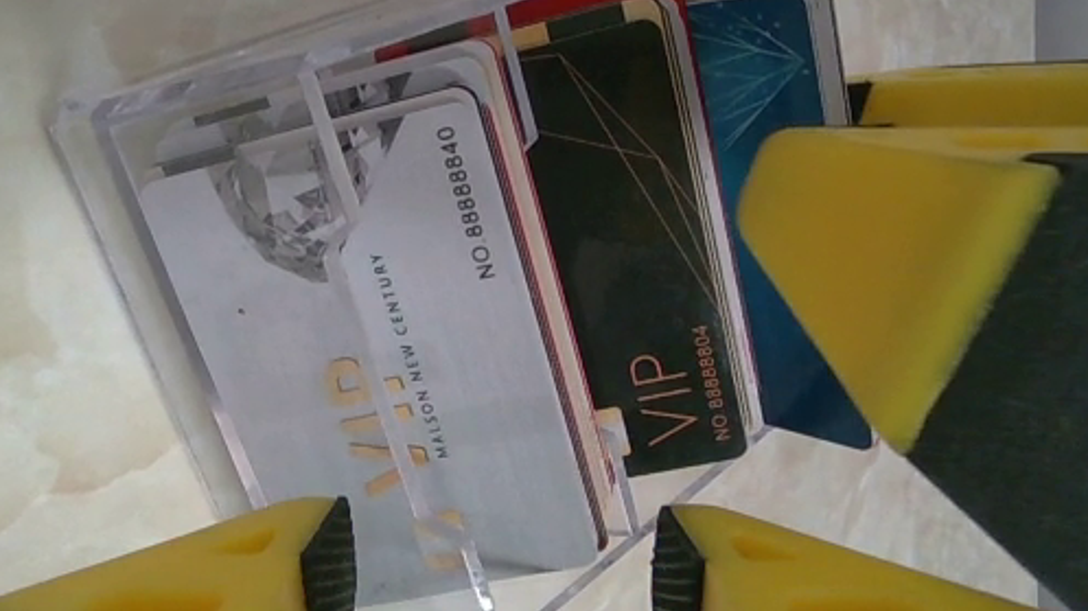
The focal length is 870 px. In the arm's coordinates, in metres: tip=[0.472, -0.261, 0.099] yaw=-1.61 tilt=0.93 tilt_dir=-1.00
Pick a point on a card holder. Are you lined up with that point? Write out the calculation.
Card holder: pixel (500, 559)
Spot straight below the gripper: (161, 431)
Gap right in the picture ≈ 0.043 m
Gap up in the picture ≈ -0.023 m
Picture right, in the arm's axes = (cos(yaw), sin(yaw)) = (cos(-1.61), sin(-1.61)) = (-0.039, -0.999)
Picture up, in the arm's axes = (-sin(yaw), cos(yaw)) = (0.999, -0.039)
Move = gap right × picture right + gap up × picture up = 0.043 × (-0.039, -0.999) + (-0.023) × (0.999, -0.039) = (-0.025, -0.042) m
Goal = tip + move = (0.472, -0.261) + (-0.025, -0.042) = (0.447, -0.303) m
Distance to move = √((-0.025)² + (-0.042)²) = 0.049 m
Lined up (within 0.02 m)? 0.049 ≥ 0.02, so no
